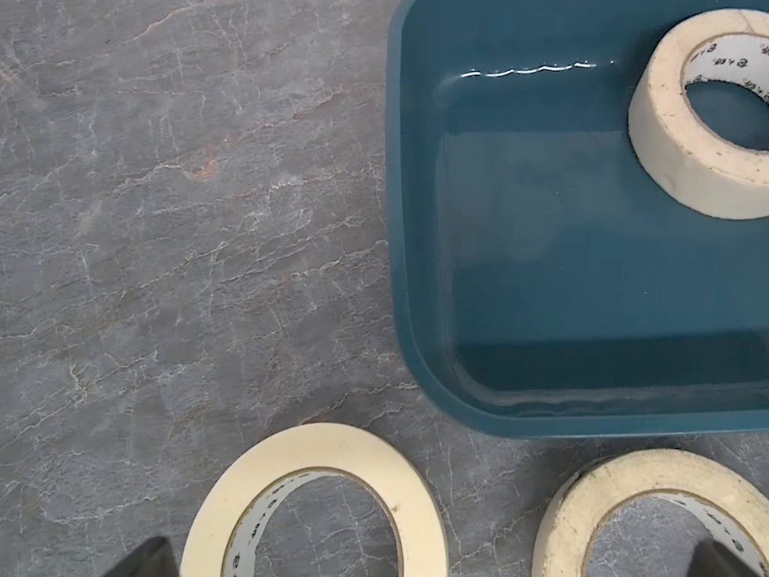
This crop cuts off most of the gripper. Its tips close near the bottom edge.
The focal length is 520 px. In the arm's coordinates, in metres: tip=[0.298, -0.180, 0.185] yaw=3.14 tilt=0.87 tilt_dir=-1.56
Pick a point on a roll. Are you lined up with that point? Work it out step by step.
Roll: at (737, 46)
Going straight down, the gripper lands at: (431, 535)
Gap right in the picture ≈ 0.186 m
Gap up in the picture ≈ 0.249 m
Picture right, in the arm's axes = (cos(yaw), sin(yaw)) = (cos(3.14), sin(3.14)) = (-1.000, 0.002)
Picture up, in the arm's axes = (-sin(yaw), cos(yaw)) = (-0.002, -1.000)
Move = gap right × picture right + gap up × picture up = 0.186 × (-1.000, 0.002) + 0.249 × (-0.002, -1.000) = (-0.186, -0.249) m
New position = tip + move = (0.298, -0.180) + (-0.186, -0.249) = (0.112, -0.429) m
Length of the move = √((-0.186)² + (-0.249)²) = 0.311 m
Lined up (within 0.02 m)? 0.311 ≥ 0.02, so no
